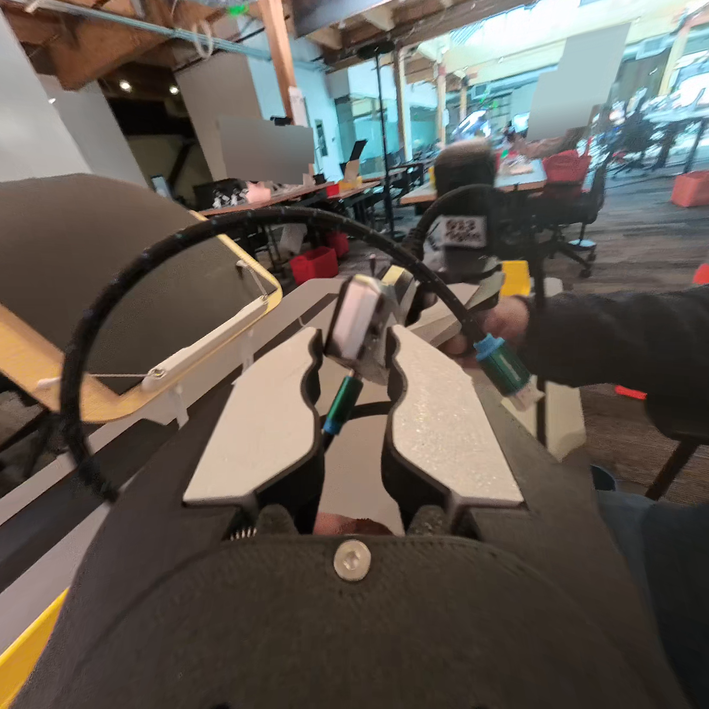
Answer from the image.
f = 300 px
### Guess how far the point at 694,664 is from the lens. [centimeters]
22.0 cm

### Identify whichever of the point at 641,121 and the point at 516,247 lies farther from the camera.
The point at 641,121

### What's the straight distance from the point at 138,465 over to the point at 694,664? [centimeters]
63.6 cm

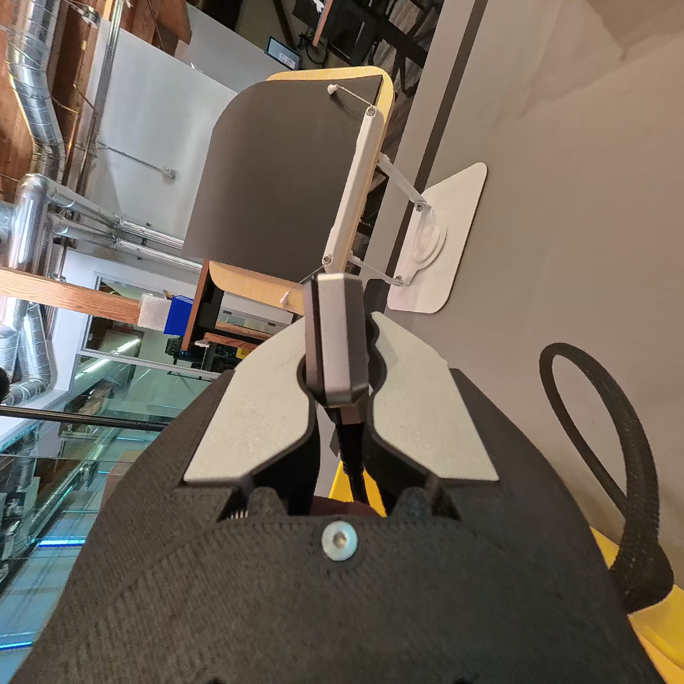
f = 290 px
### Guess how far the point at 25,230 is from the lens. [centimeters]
224.7 cm

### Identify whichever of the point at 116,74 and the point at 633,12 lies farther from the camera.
The point at 116,74

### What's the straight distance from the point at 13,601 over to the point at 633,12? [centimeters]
673.4 cm

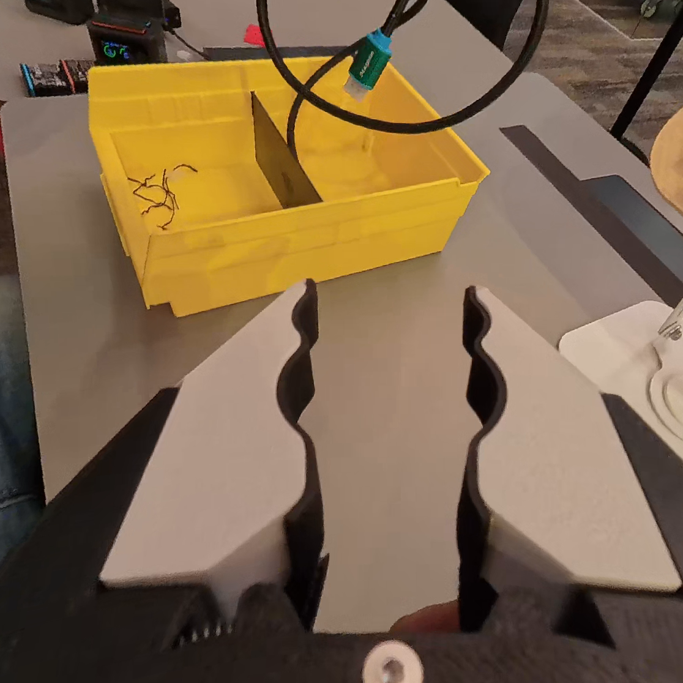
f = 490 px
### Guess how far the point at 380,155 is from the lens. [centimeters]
56.1 cm

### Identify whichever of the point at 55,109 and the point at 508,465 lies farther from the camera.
The point at 55,109

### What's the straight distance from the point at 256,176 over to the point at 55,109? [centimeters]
23.3 cm

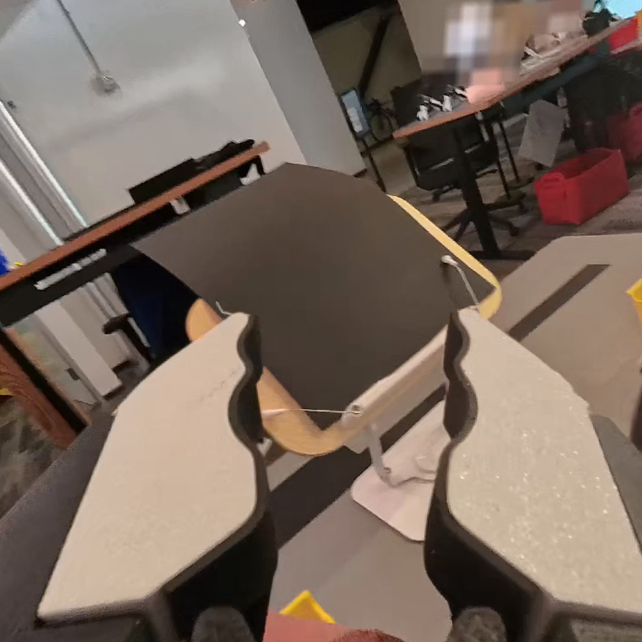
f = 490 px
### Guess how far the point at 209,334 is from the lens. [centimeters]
11.7 cm

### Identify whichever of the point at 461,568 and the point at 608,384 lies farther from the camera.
The point at 608,384

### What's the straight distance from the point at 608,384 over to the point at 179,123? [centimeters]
469.1 cm

